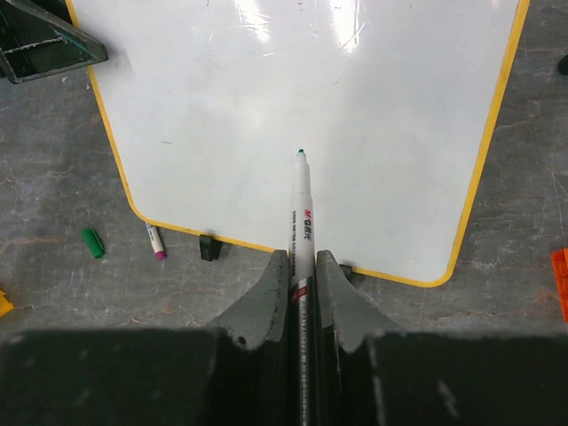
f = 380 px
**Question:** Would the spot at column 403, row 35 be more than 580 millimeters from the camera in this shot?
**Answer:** No

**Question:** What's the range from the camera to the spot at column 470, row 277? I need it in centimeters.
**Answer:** Approx. 35.7 centimeters

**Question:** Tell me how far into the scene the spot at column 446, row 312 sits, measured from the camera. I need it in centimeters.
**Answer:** Approx. 35.6 centimeters

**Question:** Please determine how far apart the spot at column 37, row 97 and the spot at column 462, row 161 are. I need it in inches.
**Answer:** Approx. 23.4 inches

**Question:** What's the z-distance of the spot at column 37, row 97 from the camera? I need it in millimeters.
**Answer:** Approx. 582 millimeters

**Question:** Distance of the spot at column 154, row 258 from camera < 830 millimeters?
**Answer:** Yes

